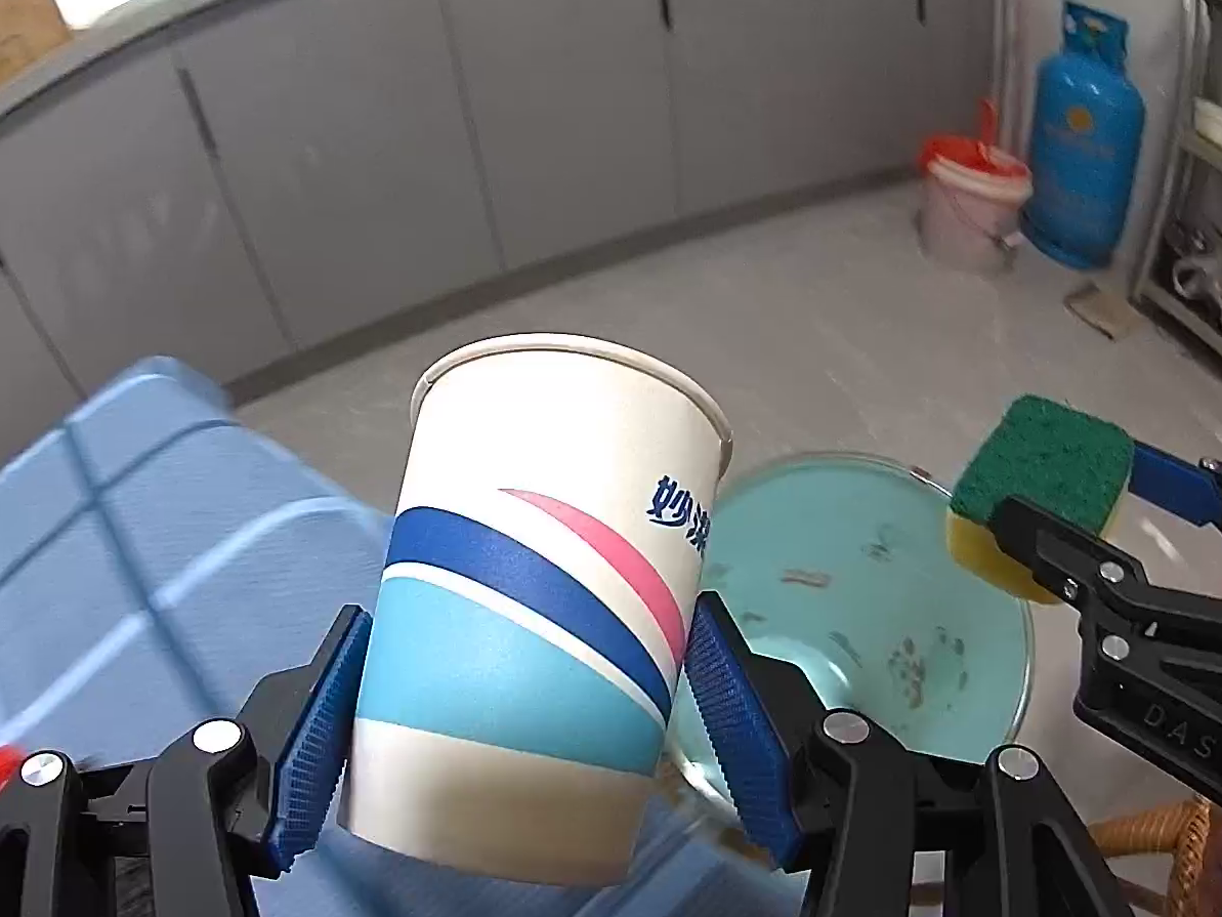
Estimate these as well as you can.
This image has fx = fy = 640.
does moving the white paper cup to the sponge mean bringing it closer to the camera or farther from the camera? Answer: farther
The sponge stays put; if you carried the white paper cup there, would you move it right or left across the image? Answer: right
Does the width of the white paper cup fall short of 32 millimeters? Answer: no
